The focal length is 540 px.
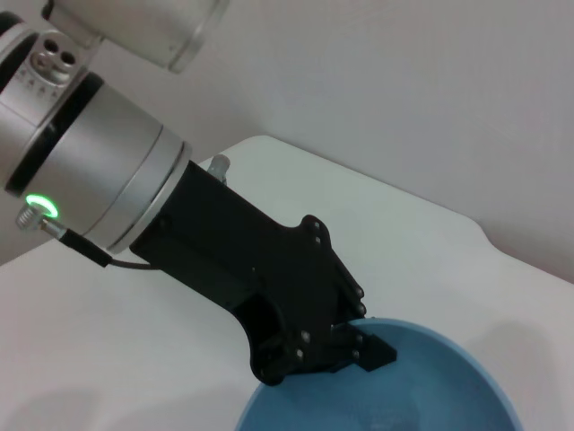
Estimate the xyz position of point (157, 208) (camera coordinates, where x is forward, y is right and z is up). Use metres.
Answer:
(0.223, -0.056, 0.003)

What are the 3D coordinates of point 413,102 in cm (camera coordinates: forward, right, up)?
(50.2, 11.0, 10.5)

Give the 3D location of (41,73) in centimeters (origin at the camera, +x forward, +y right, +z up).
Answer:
(19.9, -9.1, 5.2)

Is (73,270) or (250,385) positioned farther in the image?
(73,270)

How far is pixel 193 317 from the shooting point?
1.652ft

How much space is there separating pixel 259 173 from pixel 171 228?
0.479m

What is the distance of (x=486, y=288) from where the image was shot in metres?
0.448

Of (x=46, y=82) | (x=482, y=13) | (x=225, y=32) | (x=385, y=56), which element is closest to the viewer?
(x=46, y=82)

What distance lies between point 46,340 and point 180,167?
0.380 metres

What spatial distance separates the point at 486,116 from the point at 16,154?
1.164 ft

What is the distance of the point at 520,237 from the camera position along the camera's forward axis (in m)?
0.483

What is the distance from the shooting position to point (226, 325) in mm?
485

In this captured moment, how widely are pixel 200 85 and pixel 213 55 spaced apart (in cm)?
9.4

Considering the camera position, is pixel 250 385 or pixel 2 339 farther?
pixel 2 339

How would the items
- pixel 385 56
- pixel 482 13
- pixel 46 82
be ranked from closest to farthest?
pixel 46 82, pixel 482 13, pixel 385 56

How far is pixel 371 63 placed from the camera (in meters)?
0.517

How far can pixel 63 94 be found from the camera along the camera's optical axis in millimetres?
203

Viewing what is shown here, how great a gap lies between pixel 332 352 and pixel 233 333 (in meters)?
0.221

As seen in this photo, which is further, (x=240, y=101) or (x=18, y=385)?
(x=240, y=101)

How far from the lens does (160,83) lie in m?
0.929

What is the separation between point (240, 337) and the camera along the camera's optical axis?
0.468 m

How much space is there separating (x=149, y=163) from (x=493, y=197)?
355mm

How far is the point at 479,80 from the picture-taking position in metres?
0.424
